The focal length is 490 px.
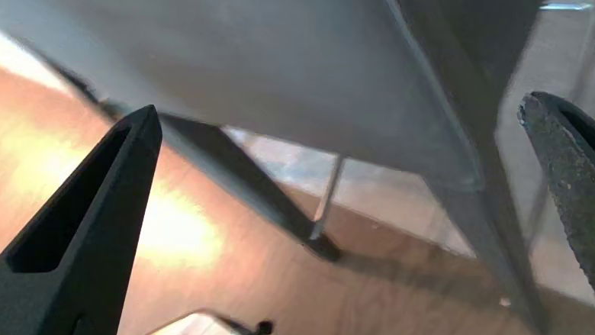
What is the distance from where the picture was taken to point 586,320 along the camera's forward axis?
26.49 inches

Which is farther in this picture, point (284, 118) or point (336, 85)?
point (284, 118)

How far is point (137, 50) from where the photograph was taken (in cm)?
29.3

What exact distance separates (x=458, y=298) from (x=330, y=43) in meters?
0.668

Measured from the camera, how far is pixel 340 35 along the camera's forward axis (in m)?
0.179

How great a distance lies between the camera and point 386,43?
0.580 feet

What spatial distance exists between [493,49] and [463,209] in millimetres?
106

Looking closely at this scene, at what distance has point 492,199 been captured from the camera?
1.011 ft

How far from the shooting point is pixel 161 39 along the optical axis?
256 millimetres

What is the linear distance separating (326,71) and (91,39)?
177mm

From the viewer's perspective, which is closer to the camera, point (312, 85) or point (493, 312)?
point (312, 85)

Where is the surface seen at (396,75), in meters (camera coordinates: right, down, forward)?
(0.040, -0.037, 0.196)

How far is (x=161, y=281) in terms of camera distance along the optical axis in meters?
1.068

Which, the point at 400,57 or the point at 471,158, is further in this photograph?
the point at 471,158

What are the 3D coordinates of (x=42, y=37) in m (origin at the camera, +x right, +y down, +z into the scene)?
(-0.186, -0.095, 0.355)

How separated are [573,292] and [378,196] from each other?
34.0 cm

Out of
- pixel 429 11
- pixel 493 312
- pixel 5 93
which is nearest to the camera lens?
pixel 429 11

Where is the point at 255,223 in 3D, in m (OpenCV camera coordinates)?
(-0.084, 0.112, 1.015)

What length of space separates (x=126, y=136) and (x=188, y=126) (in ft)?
1.447

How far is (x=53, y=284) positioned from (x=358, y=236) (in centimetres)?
83.4

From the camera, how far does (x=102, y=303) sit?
85mm

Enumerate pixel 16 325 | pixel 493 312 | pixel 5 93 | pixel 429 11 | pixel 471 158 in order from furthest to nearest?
pixel 5 93, pixel 493 312, pixel 471 158, pixel 429 11, pixel 16 325

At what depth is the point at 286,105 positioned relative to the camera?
27.3 centimetres
